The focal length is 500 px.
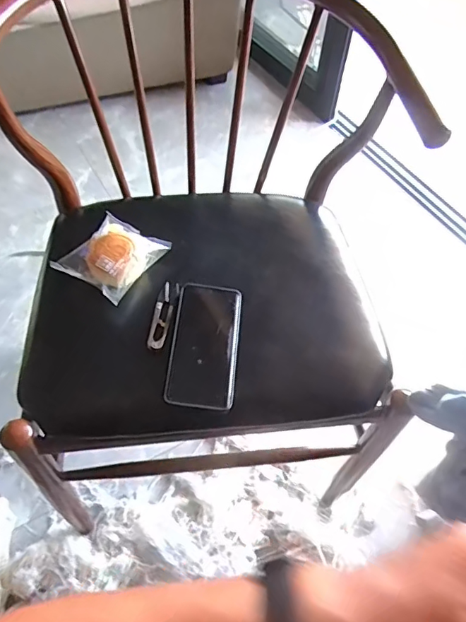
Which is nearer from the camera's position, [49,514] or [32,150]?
[32,150]

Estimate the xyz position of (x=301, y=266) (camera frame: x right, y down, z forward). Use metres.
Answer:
(0.091, -0.059, 0.659)

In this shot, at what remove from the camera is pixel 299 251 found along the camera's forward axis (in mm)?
676

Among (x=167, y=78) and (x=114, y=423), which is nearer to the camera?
(x=114, y=423)

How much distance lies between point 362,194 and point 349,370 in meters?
0.681

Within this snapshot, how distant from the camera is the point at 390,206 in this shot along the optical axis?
117.6 cm

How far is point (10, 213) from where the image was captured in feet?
4.104

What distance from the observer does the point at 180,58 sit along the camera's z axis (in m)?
0.727

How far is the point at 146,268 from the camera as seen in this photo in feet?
2.099

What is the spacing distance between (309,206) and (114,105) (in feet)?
1.046

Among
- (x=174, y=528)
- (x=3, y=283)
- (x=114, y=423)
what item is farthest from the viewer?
(x=3, y=283)

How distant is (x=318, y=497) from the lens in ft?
2.964

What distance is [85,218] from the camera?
0.726 m

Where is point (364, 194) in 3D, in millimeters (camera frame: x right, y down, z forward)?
(309, -274, 1167)

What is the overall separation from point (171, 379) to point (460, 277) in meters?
0.875

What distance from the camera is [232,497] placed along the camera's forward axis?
0.877 metres

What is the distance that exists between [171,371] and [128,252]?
158mm

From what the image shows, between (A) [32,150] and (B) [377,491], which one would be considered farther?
(B) [377,491]

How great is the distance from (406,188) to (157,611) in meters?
1.106

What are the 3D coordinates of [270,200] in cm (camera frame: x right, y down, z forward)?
(5.9, -17.2, 77.4)

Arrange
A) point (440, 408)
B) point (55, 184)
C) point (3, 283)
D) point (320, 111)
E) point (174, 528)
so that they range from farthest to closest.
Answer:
point (320, 111), point (3, 283), point (174, 528), point (55, 184), point (440, 408)

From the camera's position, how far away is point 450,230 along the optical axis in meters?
1.156

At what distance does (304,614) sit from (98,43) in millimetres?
676
